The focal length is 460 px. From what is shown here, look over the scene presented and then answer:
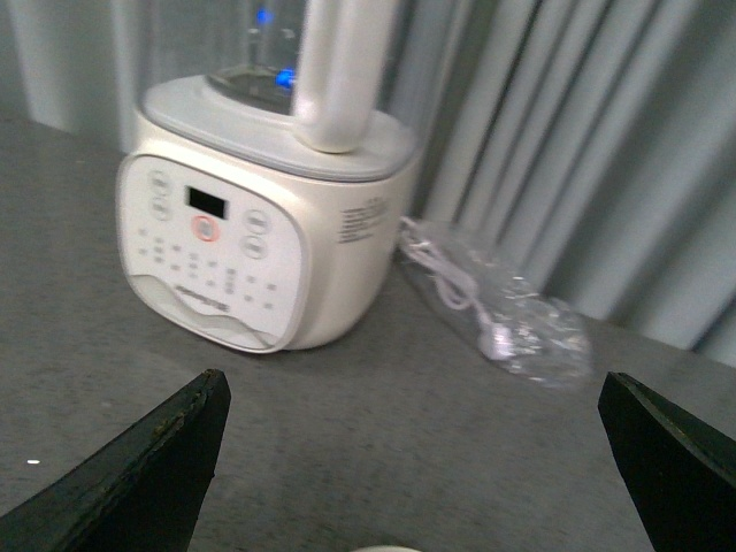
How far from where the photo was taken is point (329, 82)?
0.274 metres

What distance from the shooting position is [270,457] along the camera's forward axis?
30.6 cm

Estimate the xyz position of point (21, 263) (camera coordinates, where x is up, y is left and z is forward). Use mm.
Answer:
(15, 306, 399)

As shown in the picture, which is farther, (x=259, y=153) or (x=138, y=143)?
(x=138, y=143)

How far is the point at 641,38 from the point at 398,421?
0.403 meters

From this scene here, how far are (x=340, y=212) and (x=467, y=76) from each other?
0.269 metres

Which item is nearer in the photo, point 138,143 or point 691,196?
point 138,143

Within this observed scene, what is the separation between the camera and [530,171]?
49.9 centimetres

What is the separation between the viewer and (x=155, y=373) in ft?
1.109

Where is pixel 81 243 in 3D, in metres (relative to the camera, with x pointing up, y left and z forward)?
(0.037, 0.281, 0.443)

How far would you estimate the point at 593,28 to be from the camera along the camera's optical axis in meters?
0.414

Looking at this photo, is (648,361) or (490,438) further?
(648,361)

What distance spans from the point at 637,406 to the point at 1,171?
64.7 centimetres

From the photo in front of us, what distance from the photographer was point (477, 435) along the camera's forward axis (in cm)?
36.9

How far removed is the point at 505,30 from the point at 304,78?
0.252 m

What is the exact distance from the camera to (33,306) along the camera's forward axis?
361mm

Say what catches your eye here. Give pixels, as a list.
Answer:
- clear plastic bag [495, 304]

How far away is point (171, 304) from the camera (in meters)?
0.348
